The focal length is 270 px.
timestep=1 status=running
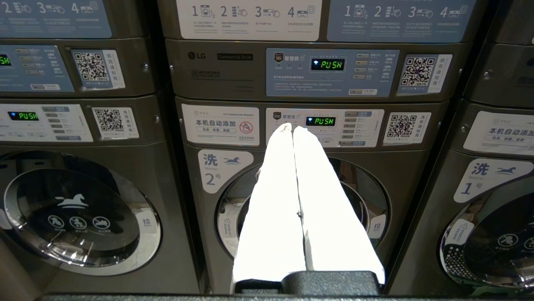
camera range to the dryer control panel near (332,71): 589 mm.
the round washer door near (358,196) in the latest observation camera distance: 799 mm.
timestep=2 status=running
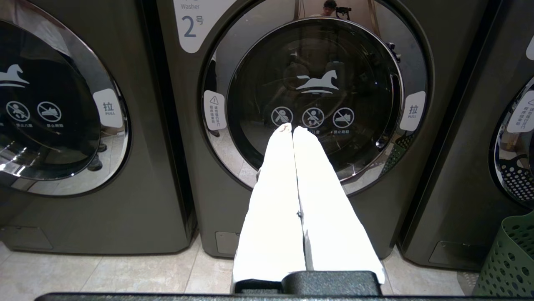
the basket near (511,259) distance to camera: 661 mm.
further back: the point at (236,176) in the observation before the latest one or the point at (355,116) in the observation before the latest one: The point at (236,176) in the observation before the latest one.
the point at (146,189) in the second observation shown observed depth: 807 mm.
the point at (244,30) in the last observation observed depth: 561 mm.
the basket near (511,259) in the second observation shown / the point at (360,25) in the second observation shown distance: 661 mm.
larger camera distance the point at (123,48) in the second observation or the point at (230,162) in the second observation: The point at (230,162) in the second observation.
